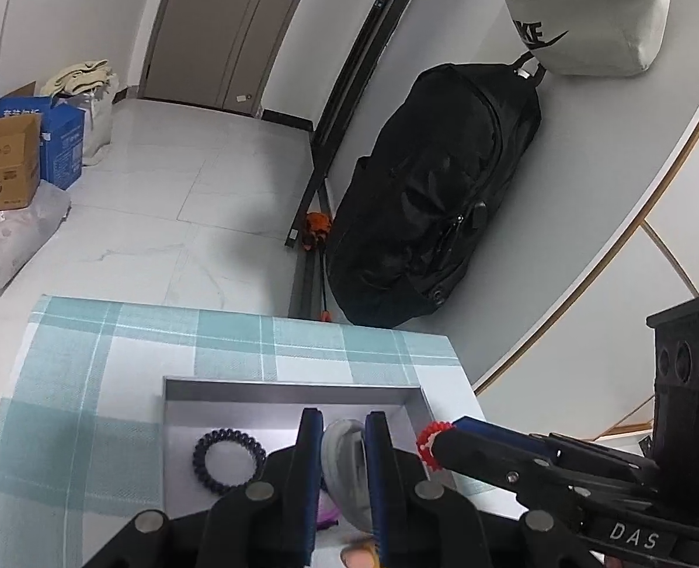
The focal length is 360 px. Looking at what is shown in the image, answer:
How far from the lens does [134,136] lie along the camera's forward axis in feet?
4.656

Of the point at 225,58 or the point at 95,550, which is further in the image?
the point at 225,58

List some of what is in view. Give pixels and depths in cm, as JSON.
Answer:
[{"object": "pale round disc", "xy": [341, 462], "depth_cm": 11.8}]

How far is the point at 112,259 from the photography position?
84.1 cm

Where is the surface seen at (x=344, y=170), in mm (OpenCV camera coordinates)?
(-18, -420, 1286)

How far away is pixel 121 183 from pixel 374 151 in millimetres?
1050

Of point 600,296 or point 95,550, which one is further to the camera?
point 600,296

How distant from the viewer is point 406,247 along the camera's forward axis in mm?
493

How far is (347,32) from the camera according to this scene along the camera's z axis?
188.0 cm

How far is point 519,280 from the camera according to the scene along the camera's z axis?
444 millimetres

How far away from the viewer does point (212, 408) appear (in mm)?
211

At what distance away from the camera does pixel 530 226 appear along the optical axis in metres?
0.439

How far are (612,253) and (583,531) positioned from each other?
0.368 metres

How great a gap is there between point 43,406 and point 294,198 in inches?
53.74

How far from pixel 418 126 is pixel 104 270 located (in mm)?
837

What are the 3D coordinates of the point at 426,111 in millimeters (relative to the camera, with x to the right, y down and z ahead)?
(107, -244, 456)

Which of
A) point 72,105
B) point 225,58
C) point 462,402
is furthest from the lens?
point 225,58

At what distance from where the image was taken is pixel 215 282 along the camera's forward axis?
93.6 centimetres
